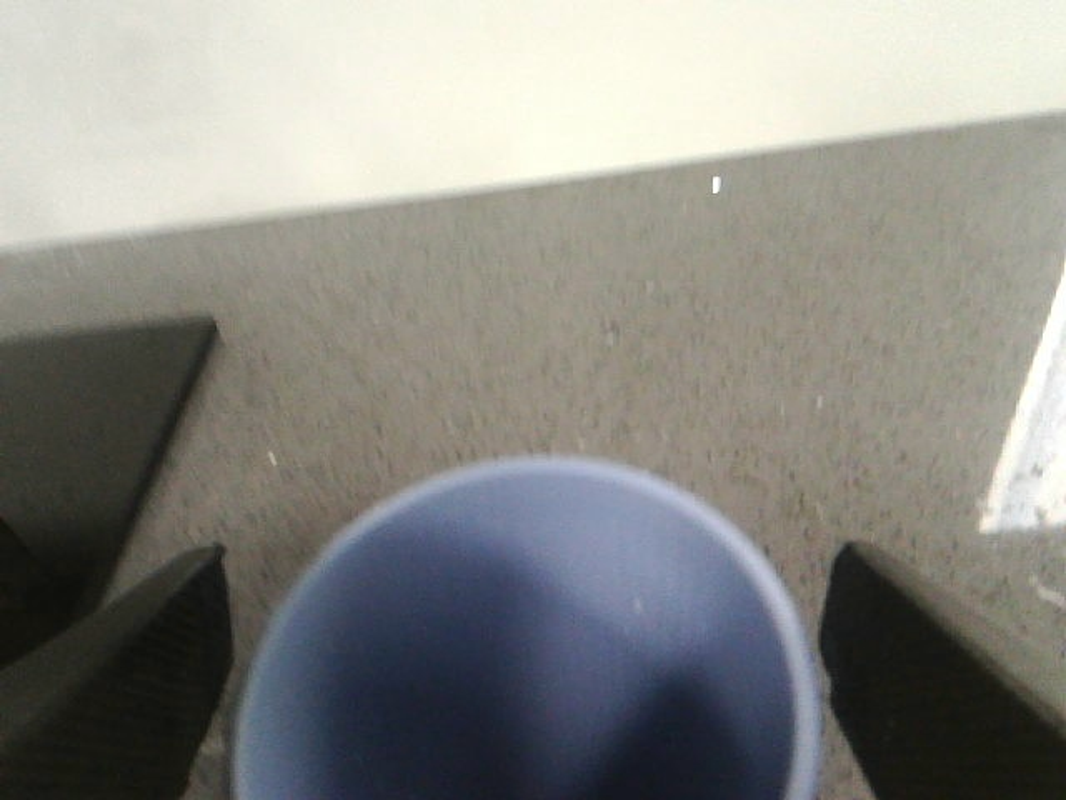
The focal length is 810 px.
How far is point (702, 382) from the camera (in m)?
0.327
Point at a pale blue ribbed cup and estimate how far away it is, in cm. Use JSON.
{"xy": [535, 629], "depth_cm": 15.1}
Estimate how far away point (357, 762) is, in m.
0.130
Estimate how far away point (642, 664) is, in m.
0.147
